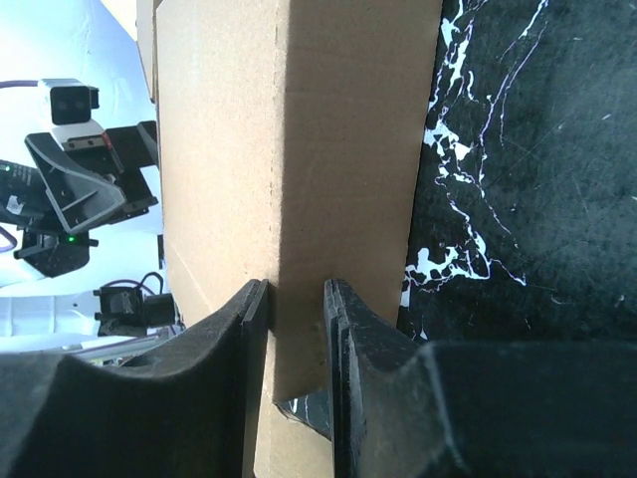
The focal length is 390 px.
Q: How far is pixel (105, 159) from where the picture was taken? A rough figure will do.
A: ~43 centimeters
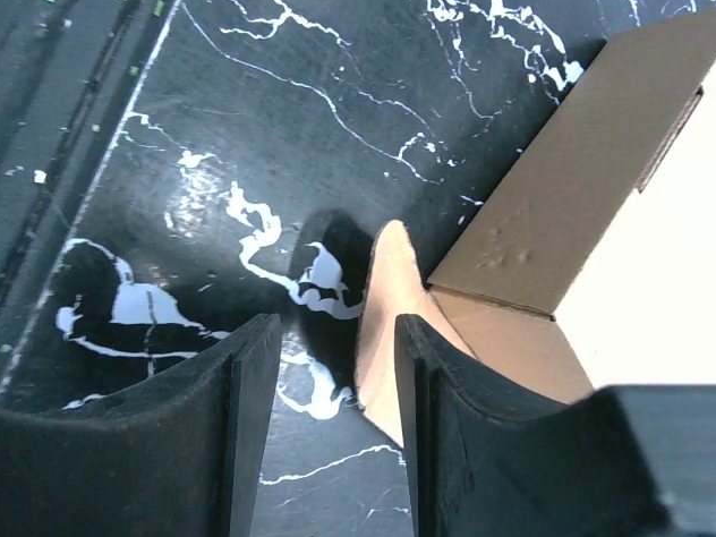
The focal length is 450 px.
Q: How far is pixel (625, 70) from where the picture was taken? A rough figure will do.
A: ~21 centimeters
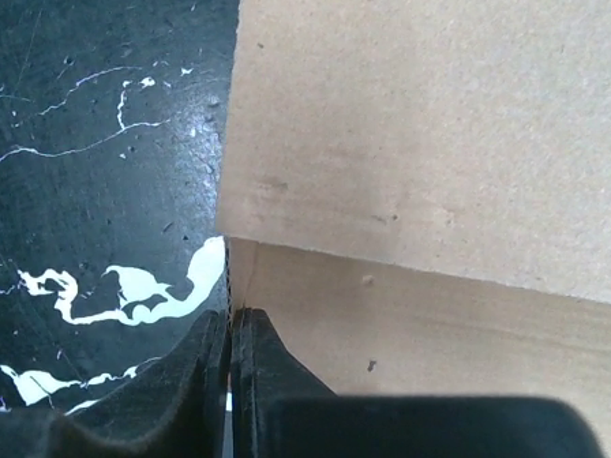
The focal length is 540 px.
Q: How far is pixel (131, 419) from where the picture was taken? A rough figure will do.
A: ~7 centimeters
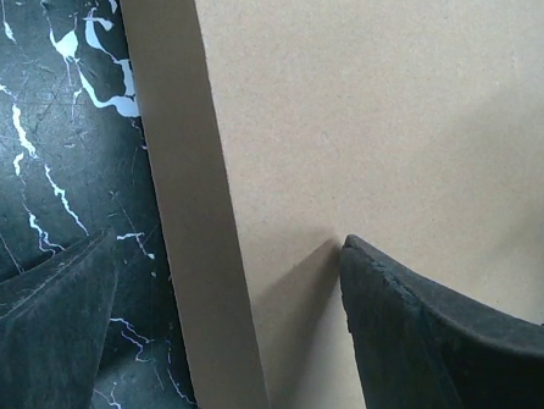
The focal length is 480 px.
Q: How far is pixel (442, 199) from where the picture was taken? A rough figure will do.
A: ~18 centimeters
